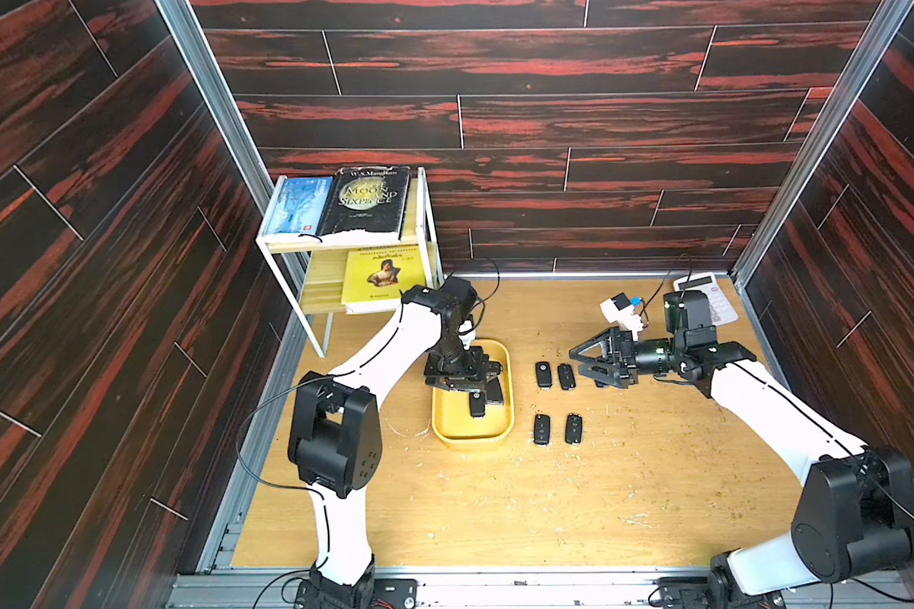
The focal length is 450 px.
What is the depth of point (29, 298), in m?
0.535
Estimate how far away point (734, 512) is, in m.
0.850
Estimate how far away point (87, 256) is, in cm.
60.9
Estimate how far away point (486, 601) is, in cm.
76.8
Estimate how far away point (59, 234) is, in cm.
57.5
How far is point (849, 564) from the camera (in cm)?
43.5
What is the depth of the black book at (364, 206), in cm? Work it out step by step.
Edge pixels: (325, 206), (404, 206)
Real span ≈ 15.1 cm
Span in pixels = 404 − 325 = 79 px
Distance = focal length × real span / span in pixels = 450 × 15.1 / 79 = 86.0 cm
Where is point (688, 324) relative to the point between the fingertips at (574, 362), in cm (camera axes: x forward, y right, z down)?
-10.8, 15.0, -6.5
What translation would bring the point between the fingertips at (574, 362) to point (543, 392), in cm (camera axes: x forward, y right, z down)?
23.7, -3.1, 8.7
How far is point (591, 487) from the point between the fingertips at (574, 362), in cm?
27.4
